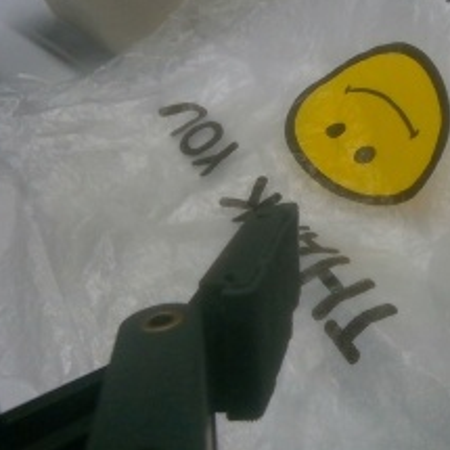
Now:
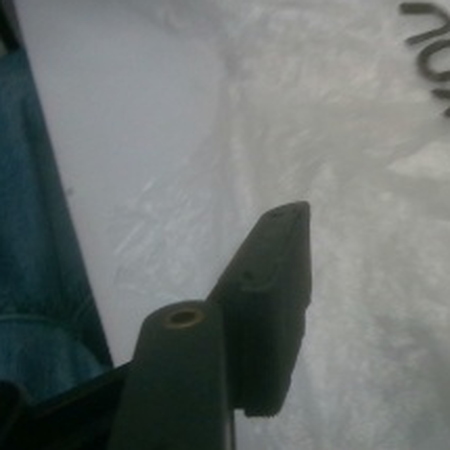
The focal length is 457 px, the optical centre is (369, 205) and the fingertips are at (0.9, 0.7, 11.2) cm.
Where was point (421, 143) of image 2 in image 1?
[183, 199]
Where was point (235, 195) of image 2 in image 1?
[35, 280]
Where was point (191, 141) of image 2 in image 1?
out of view
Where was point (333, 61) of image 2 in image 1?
[110, 163]
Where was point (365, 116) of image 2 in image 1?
[139, 193]
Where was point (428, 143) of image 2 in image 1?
[188, 197]
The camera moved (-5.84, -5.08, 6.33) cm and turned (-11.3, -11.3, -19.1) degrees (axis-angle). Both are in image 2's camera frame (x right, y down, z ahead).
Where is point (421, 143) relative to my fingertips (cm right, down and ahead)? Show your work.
Match in image 1: (183, 199)
Lens distortion: small
With the camera's turn undone = (183, 199) rotated by (11.3, 11.3, 19.1) degrees = (302, 67)
Parallax in x = 302 - 421 = -119 px
Pixels from centre = 302 - 369 = -67 px
Depth = (focal length × move right - pixels from centre × move ahead) / parallax = (457 × (-5.84) - (-67) × 6.33) / (-119) = (-2668.88 - (-424.11)) / (-119) = -2244.77 / (-119) = 18.9 cm
Right of the camera = (x - centre x) × depth / focal length = (421 - 369) × 18.9 / 457 = 2.2 cm
Down from the camera = (y - centre y) × depth / focal length = (143 - 205) × 18.9 / 457 = -2.6 cm
Offset = (right, down, depth) - fingertips = (2.2, -2.6, 18.9) - (0.9, 0.7, 11.2) = (1.3, -3.3, 7.7) cm
Between the fingers? no
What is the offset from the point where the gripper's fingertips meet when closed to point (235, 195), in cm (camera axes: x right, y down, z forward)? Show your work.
Match in image 1: (35, 280)
Lens distortion: small
With the camera's turn undone = (35, 280) rotated by (11.3, 11.3, 19.1) degrees = (163, 100)
Parallax in y = 100 - 195 = -95 px
Pixels from centre = 100 - 205 = -105 px
Depth = (focal length × move down - pixels from centre × move ahead) / parallax = (457 × (-5.08) - (-105) × 6.33) / (-95) = (-2321.56 - (-664.65)) / (-95) = -1656.91 / (-95) = 17.4 cm
Right of the camera = (x - centre x) × depth / focal length = (235 - 369) × 17.4 / 457 = -5.1 cm
Down from the camera = (y - centre y) × depth / focal length = (195 - 205) × 17.4 / 457 = -0.4 cm
Offset = (right, down, depth) - fingertips = (-5.1, -0.4, 17.4) - (0.9, 0.7, 11.2) = (-6.0, -1.1, 6.2) cm
Between the fingers? no
